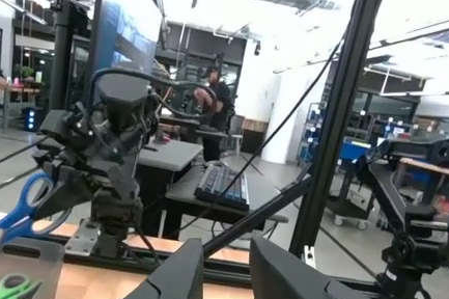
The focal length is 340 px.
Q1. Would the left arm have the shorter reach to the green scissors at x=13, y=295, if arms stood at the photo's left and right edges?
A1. Yes

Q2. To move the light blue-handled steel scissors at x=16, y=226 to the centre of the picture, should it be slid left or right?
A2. Right

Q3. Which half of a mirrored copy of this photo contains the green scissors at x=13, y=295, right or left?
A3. Right

